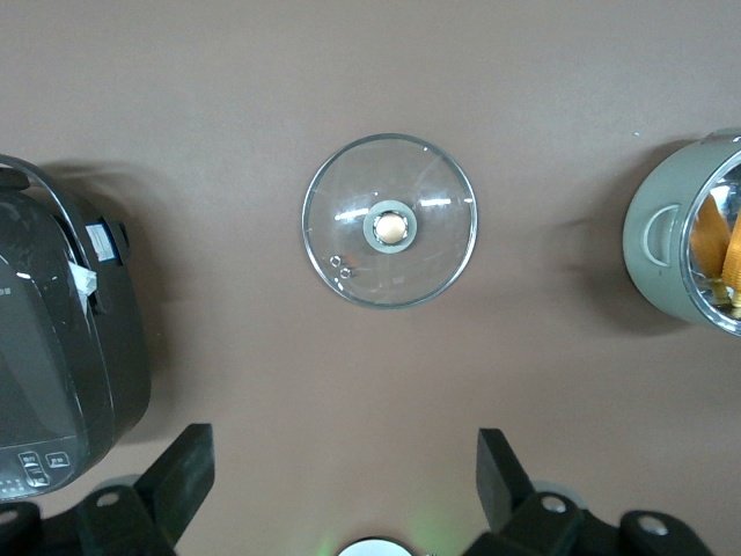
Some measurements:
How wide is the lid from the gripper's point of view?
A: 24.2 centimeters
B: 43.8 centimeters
A: 24.2 centimeters
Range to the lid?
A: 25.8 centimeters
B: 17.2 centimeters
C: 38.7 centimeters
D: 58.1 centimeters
D: 58.1 centimeters
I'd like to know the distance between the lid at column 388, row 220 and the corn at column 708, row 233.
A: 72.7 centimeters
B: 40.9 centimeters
B: 40.9 centimeters
